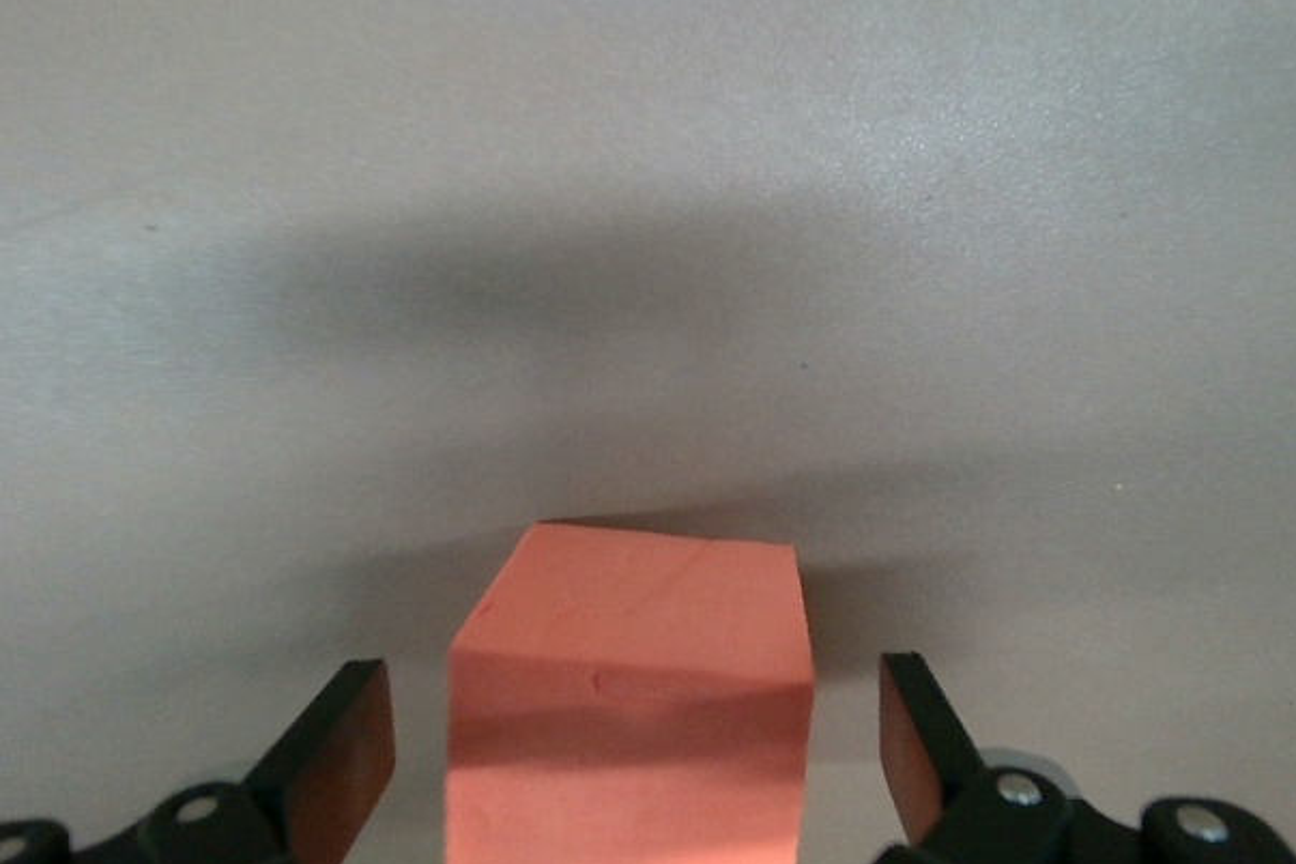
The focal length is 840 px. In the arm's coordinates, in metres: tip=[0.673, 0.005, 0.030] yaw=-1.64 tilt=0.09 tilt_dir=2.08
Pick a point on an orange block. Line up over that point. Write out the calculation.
Orange block: pixel (632, 667)
Spot straight below the gripper: (638, 667)
Error right in the picture ≈ 0.002 m
Error up in the picture ≈ 0.013 m
Picture right, in the arm's axes = (cos(yaw), sin(yaw)) = (cos(-1.64), sin(-1.64)) = (-0.069, -0.998)
Picture up, in the arm's axes = (-sin(yaw), cos(yaw)) = (0.998, -0.069)
Move = error right × picture right + error up × picture up = 0.002 × (-0.069, -0.998) + 0.013 × (0.998, -0.069) = (0.013, -0.003) m
New position = tip + move = (0.673, 0.005) + (0.013, -0.003) = (0.686, 0.002) m
Length of the move = √(0.013² + (-0.003)²) = 0.013 m
Lined up before moving (within 0.02 m)? 0.013 < 0.02, so yes
